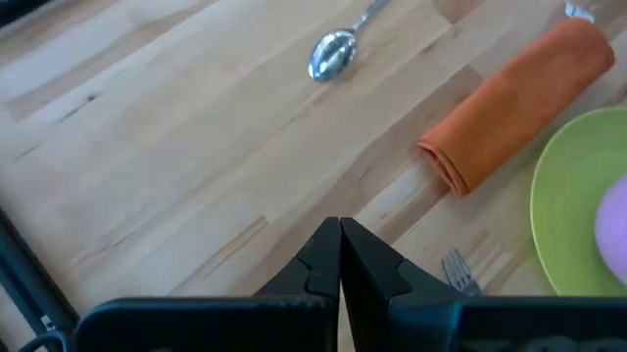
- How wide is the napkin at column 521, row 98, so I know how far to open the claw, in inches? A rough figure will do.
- about 3 in
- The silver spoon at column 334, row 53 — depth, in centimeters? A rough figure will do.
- about 33 cm
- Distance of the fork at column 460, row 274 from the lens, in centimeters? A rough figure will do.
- about 31 cm
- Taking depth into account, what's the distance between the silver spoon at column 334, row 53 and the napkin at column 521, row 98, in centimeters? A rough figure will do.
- about 20 cm
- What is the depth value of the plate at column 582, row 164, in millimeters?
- about 340 mm
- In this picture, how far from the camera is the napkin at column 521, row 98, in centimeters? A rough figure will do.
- about 33 cm
